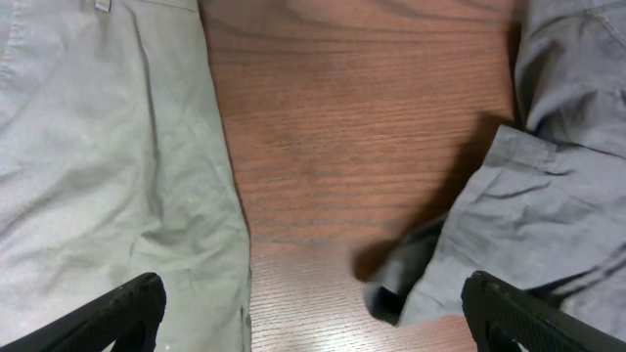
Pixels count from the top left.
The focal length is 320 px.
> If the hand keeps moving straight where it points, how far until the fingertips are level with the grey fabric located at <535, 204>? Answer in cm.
18.8 cm or so.
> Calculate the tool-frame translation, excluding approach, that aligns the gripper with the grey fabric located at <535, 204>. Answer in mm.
Move the gripper 209 mm to the right and 84 mm down.
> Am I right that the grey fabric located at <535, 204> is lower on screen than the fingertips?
No.
